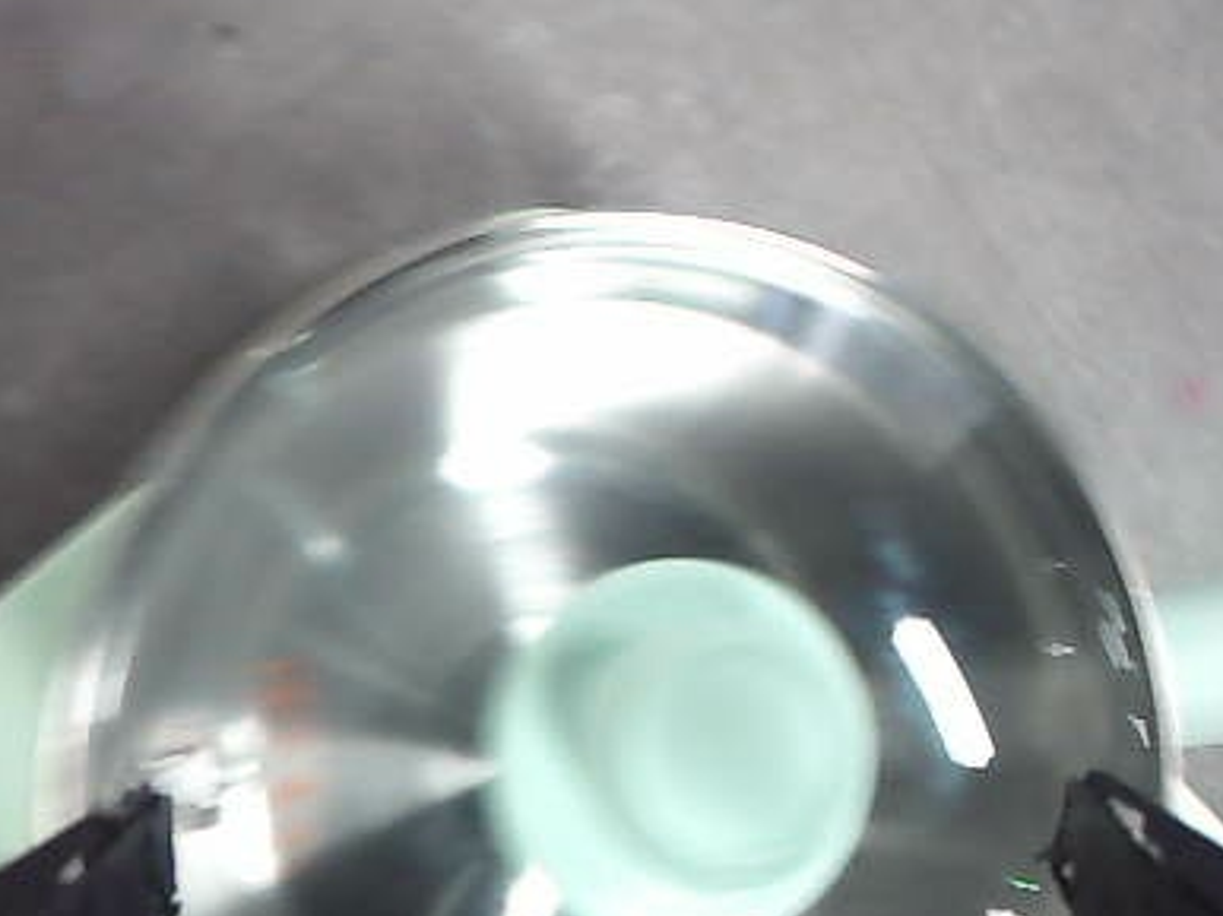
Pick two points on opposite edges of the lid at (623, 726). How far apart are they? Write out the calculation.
Physical size: about 15.2 cm
Edges: (65, 723), (1151, 729)
Size in the image = sqrt((1151 - 65)^2 + (729 - 723)^2) = 1086 px
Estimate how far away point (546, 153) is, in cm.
37.0
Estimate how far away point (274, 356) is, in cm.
19.4
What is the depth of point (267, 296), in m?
0.348
